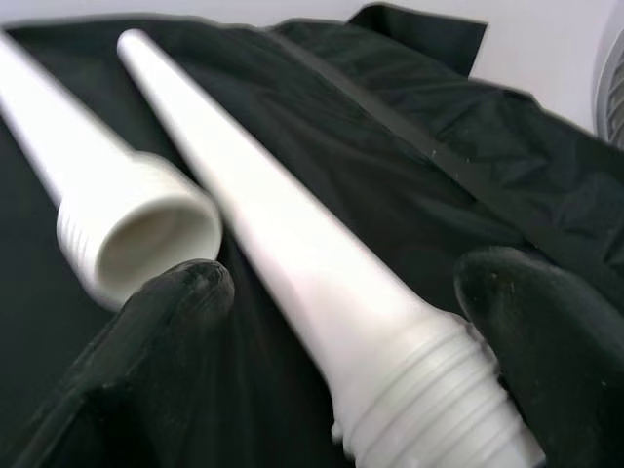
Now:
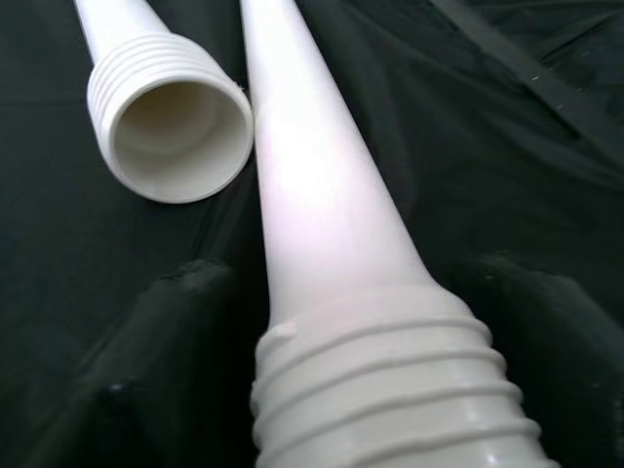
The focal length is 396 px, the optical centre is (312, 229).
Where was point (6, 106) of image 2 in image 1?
out of view
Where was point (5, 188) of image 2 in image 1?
out of view
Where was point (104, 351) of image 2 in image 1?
on the gripper
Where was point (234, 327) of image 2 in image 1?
on the gripper
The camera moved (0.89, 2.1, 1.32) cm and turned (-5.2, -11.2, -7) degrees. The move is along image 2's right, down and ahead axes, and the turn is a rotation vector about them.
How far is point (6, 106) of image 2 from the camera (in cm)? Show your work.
In image 1: out of view, so can't triangulate
Estimated depth: about 16.6 cm
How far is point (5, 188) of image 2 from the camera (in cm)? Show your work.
In image 1: out of view, so can't triangulate
Estimated depth: about 13.7 cm
